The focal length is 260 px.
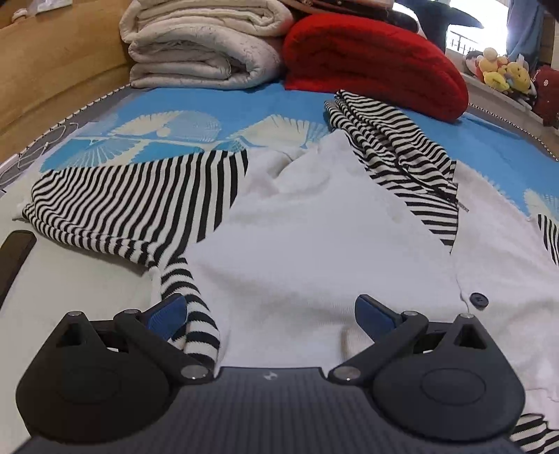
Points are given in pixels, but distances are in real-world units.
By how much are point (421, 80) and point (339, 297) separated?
2.271 feet

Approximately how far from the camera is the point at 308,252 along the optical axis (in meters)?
0.231

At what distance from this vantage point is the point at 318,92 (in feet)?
2.154

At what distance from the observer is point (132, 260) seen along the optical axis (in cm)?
22.9

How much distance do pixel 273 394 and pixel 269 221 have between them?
0.212 m

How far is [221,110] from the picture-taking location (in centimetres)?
53.9

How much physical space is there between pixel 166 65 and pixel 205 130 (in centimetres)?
48.2

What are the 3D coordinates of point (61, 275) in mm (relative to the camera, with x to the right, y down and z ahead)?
(-234, 45, 217)

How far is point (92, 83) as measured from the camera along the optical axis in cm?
63.1

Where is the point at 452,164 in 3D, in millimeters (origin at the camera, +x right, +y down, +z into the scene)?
(310, -120, 357)

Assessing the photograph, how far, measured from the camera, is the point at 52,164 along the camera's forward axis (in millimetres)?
394

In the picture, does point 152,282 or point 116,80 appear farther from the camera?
point 116,80

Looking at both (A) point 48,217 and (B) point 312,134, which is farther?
(B) point 312,134

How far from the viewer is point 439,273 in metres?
0.211

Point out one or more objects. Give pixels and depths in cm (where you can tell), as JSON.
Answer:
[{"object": "striped hood", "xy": [395, 154], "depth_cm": 38.1}, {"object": "striped cuff", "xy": [196, 314]}, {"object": "red blanket", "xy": [377, 59], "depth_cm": 54.3}, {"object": "small white cardigan", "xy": [314, 251], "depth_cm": 23.1}]

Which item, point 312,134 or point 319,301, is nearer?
point 319,301

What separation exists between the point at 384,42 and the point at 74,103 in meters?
0.963

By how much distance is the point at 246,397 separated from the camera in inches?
2.01
